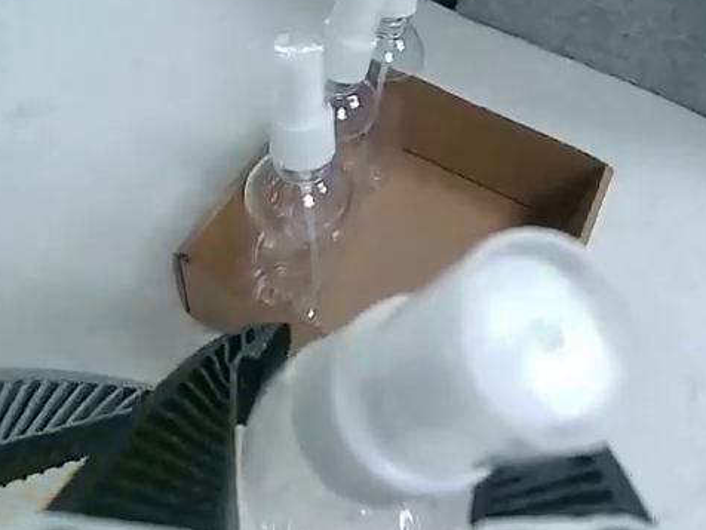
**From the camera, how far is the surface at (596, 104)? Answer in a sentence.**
From where the picture was taken, the surface at (596, 104) is about 43.8 centimeters away.

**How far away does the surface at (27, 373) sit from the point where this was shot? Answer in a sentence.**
Relative to the camera, the surface at (27, 373) sits at a depth of 16.4 centimeters.

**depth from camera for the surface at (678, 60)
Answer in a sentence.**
From the viewpoint of this photo, the surface at (678, 60) is 40.9 centimeters away.

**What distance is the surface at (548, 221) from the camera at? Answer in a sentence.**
The distance between the lens and the surface at (548, 221) is 37.5 centimeters.

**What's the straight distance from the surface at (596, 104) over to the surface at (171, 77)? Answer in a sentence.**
Measured in 3D, the distance from the surface at (596, 104) to the surface at (171, 77) is 27.6 centimeters.

